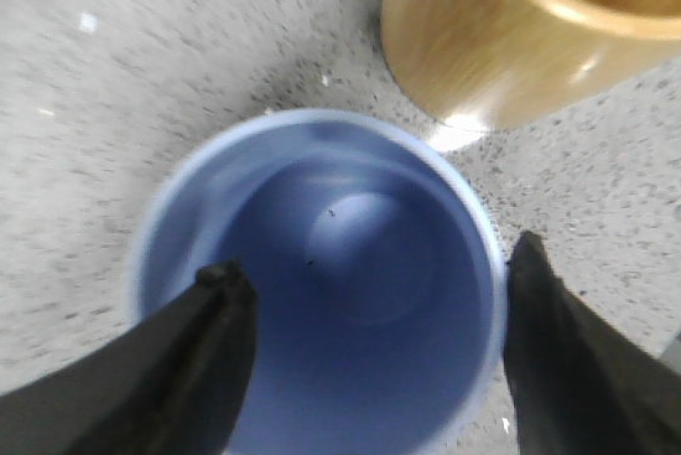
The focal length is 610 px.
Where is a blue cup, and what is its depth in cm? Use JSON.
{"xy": [363, 243], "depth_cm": 21.9}
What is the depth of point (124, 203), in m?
0.23
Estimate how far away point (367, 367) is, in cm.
17.5
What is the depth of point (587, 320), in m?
0.09
